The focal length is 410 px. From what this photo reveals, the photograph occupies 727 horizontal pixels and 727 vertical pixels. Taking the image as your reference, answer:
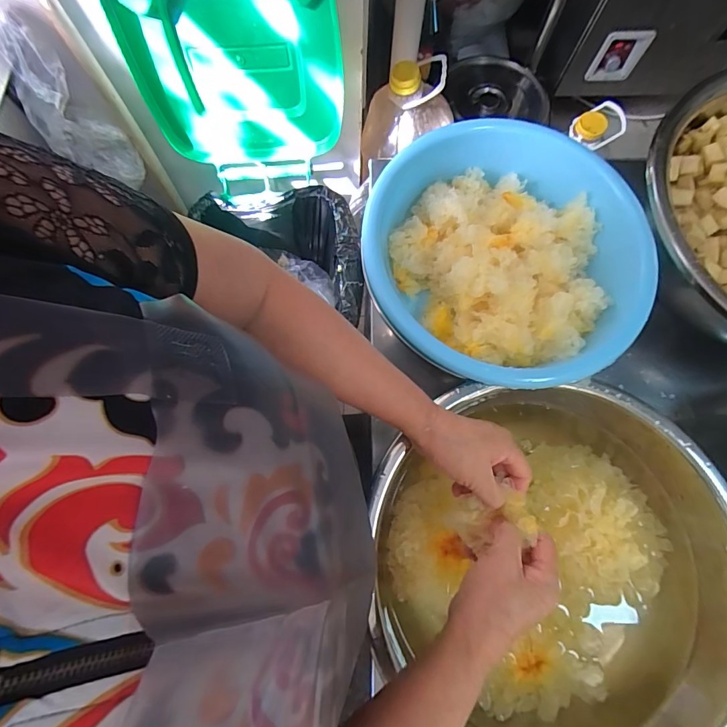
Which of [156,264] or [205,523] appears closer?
[205,523]

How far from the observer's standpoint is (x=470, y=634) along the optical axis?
1.088ft

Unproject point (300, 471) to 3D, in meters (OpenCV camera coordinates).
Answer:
(-0.034, 0.058, 0.223)

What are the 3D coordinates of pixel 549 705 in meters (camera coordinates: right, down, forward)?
(0.192, 0.354, 0.450)

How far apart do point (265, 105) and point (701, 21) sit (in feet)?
4.689

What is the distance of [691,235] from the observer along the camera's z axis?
54.0 centimetres

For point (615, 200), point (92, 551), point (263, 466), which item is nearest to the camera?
point (92, 551)

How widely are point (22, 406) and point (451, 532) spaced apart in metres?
0.439

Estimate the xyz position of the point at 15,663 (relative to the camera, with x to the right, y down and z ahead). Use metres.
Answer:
(-0.106, 0.091, 0.127)

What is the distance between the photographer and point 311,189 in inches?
36.65

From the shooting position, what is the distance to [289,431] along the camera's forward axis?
0.226 metres

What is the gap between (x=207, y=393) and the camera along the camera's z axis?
192 mm

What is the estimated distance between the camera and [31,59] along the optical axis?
620 mm

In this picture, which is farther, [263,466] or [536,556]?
[536,556]

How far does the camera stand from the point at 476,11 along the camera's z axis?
1.388 m

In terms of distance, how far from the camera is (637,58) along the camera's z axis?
1339 mm

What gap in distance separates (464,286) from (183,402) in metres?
0.387

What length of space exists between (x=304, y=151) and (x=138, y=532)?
0.908 metres

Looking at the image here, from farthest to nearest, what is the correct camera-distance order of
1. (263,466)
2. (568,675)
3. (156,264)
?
(568,675), (156,264), (263,466)

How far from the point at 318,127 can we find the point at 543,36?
45.01 inches

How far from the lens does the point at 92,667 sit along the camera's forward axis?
0.466 feet

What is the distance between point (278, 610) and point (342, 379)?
0.681ft
